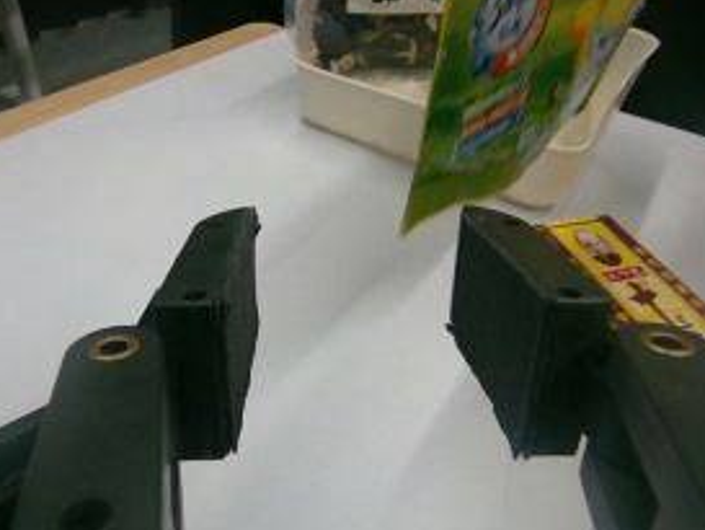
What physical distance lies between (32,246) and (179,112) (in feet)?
0.611

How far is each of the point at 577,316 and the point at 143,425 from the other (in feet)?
0.195

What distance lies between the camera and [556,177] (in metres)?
0.367

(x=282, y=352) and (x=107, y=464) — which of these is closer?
(x=107, y=464)

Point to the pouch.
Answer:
(507, 76)

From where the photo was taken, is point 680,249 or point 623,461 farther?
point 680,249

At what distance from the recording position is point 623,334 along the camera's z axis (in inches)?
3.12

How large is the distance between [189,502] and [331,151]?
0.285 m

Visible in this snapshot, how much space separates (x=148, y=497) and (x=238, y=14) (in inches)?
61.23

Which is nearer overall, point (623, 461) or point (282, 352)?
point (623, 461)

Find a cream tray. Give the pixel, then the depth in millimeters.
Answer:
(579, 159), 360 millimeters

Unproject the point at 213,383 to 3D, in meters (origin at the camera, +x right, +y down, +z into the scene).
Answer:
(-0.021, 0.017, 0.081)

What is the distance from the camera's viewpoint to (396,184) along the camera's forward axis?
0.401 metres

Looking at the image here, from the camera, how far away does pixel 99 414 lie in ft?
0.204

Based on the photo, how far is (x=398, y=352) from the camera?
28.1cm

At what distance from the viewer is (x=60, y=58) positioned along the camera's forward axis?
6.530 feet

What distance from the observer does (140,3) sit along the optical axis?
7.674 ft

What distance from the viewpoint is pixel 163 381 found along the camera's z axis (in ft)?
0.230

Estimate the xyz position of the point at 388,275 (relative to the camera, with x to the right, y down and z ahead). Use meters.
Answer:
(0.020, 0.006, 0.326)
